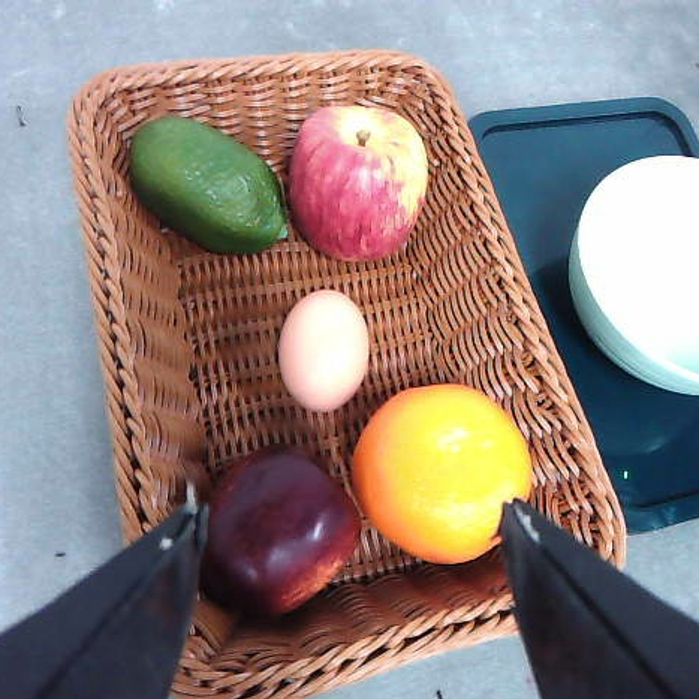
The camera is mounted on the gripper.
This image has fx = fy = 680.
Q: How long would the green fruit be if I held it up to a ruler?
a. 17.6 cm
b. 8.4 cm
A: b. 8.4 cm
